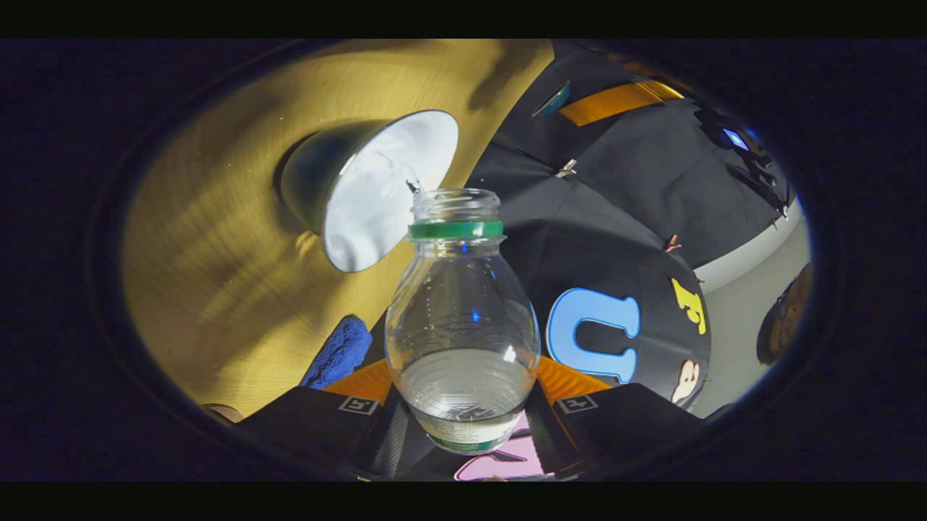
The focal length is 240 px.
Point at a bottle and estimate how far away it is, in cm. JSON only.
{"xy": [461, 320], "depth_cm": 8.4}
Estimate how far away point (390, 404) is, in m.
0.09
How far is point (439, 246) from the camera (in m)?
0.09
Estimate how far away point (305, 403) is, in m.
0.07
